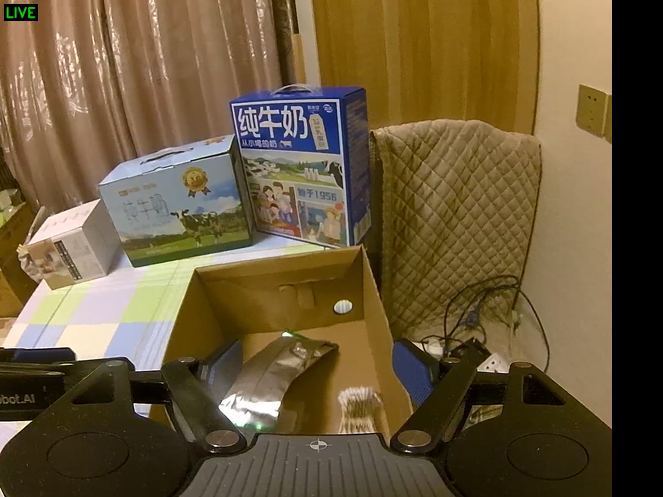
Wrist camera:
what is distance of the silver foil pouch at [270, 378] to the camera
11.7 inches
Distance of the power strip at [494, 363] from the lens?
22.9 inches
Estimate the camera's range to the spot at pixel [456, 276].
28.0 inches
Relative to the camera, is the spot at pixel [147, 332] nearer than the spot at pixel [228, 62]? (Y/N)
Y
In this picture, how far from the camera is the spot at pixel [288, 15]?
42.1 inches
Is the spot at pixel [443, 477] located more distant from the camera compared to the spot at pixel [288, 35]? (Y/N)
N
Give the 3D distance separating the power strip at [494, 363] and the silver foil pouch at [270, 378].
21.0 inches
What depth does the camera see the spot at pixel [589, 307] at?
18.6 inches
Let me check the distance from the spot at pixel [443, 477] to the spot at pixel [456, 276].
29.4 inches
